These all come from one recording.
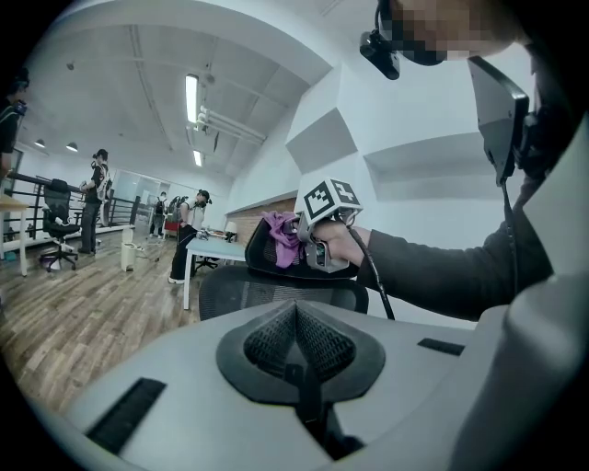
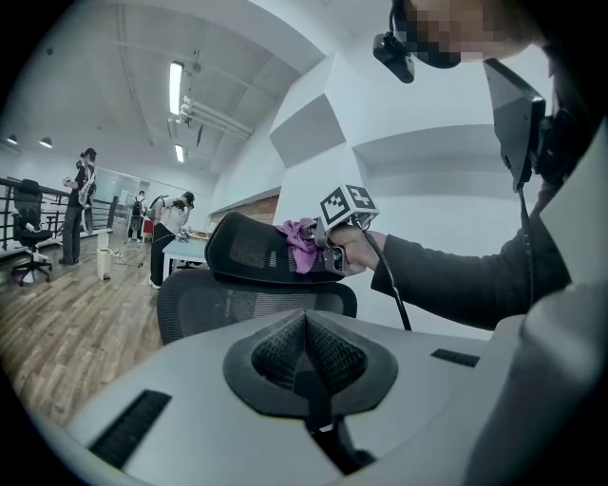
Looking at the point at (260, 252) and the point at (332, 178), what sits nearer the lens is the point at (260, 252).
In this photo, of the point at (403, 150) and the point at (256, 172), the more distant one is the point at (256, 172).
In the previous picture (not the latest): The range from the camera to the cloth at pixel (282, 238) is 340 mm.
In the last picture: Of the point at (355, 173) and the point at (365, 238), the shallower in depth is the point at (365, 238).
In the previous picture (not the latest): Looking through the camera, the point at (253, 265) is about 317 mm away.
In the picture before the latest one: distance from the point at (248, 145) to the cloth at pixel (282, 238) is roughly 3463 mm
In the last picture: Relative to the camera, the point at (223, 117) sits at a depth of 1745 mm.
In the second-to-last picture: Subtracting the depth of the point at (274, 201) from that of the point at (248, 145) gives 1397 mm.
